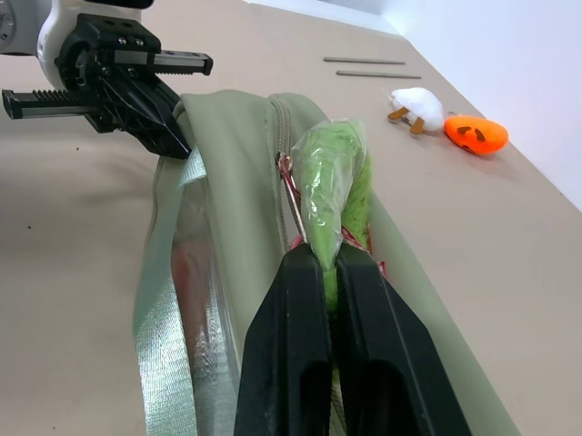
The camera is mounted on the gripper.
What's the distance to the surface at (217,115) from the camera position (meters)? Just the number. 0.151
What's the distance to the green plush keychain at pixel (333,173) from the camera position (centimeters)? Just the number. 10.0
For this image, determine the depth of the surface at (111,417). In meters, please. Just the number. 0.201
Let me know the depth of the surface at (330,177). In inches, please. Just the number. 3.9
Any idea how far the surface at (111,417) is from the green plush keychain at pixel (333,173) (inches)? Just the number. 7.7
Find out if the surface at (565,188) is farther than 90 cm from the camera nope
